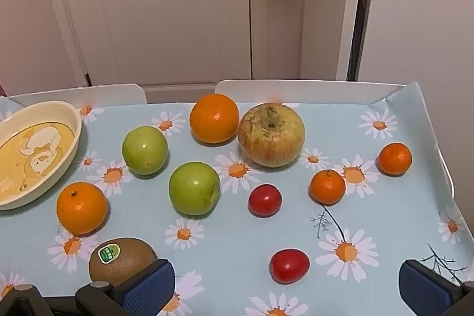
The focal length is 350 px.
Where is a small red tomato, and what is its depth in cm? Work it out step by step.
Pixel: (264, 201)
Endpoints: (248, 200), (281, 200)
Size in the image = 281 - 248 = 33 px
True size ≈ 3.3 cm
Distance from the camera = focal length × true size / size in the image = 350 × 3.3 / 33 = 35.0 cm
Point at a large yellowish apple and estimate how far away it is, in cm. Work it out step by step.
Pixel: (270, 131)
Endpoints: (241, 119), (301, 149)
Size in the image = √((301 - 241)² + (149 - 119)²) = 67 px
True size ≈ 7.3 cm
Distance from the camera = focal length × true size / size in the image = 350 × 7.3 / 67 = 38.1 cm
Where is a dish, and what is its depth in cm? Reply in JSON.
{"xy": [29, 150], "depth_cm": 40.9}
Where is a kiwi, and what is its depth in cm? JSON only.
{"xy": [115, 261], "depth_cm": 27.8}
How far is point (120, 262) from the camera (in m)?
0.279
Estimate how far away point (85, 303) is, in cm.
7.4
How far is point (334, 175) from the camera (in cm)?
36.1
